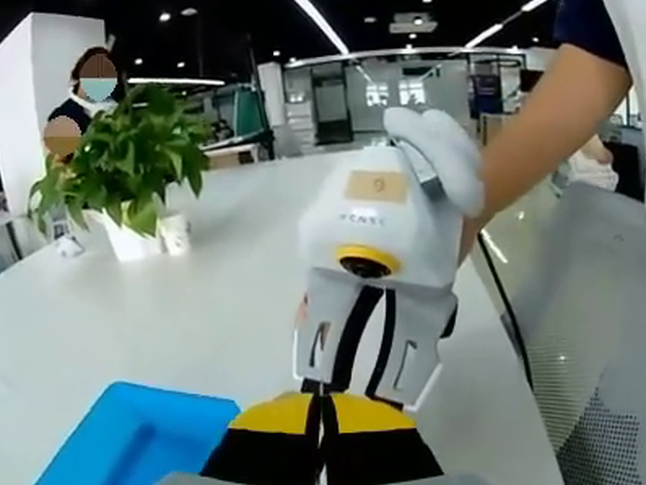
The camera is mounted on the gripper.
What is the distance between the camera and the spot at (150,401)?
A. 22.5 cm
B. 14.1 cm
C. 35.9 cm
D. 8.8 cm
A
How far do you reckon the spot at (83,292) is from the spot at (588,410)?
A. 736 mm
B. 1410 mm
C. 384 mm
A
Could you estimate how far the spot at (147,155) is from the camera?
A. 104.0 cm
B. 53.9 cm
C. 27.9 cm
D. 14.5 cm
B
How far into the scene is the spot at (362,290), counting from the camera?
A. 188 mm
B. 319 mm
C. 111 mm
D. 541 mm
A
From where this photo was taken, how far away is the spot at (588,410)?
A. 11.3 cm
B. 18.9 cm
B
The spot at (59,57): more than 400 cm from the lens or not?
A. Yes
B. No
B
